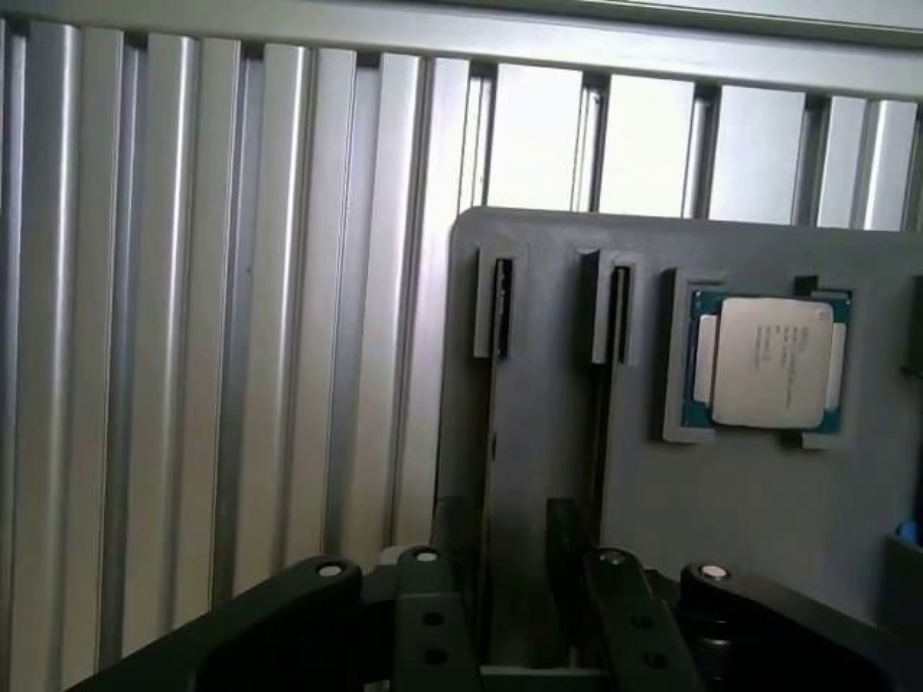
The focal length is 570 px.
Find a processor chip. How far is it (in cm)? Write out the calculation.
Location: (773, 346)
Opposite edges: (767, 426), (777, 298)
Size in pixels = √((777 - 767)² + (426 - 298)²) = 128 px
Real size ≈ 4.2 cm
Depth = focal length × real size / size in pixels = 570 × 4.2 / 128 = 18.7 cm
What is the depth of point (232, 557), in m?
0.208
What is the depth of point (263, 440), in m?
0.205
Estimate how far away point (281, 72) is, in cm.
19.8
